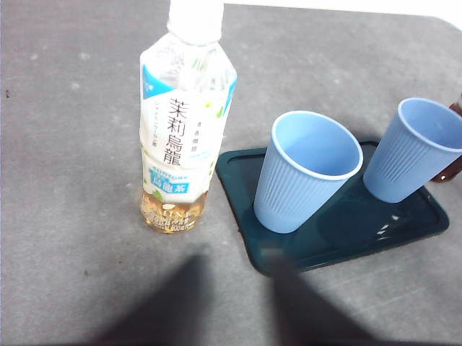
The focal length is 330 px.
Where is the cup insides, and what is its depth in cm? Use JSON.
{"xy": [317, 144], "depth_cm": 33.1}
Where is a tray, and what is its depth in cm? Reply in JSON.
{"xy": [346, 238], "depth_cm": 36.2}
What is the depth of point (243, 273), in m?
0.312
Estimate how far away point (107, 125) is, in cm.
39.7
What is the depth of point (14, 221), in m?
0.296
